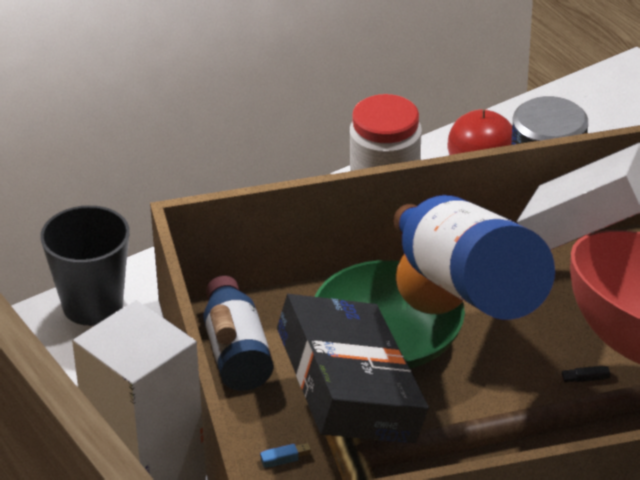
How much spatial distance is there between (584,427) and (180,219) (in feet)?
1.37

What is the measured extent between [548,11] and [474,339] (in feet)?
5.44

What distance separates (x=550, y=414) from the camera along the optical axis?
6.002 ft

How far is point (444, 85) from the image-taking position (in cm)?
247.3

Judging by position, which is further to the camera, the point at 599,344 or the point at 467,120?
the point at 467,120

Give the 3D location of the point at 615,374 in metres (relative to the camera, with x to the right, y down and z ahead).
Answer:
(0.271, 0.123, 1.902)

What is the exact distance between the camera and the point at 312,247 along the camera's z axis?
198.5 cm

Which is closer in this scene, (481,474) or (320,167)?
(481,474)

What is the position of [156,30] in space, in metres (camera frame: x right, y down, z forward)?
(-0.171, -0.219, 2.174)

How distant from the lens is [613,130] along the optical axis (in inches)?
78.45

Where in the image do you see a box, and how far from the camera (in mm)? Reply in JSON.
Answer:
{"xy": [351, 369], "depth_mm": 1764}

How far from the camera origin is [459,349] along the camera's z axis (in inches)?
76.00

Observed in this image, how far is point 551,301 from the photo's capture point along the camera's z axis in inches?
77.96

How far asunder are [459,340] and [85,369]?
0.41 m

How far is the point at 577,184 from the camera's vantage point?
1.86 m

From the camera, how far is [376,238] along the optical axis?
1997 millimetres

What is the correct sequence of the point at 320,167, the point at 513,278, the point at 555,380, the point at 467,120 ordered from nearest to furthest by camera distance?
1. the point at 513,278
2. the point at 555,380
3. the point at 467,120
4. the point at 320,167

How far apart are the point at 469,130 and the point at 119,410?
0.58 metres
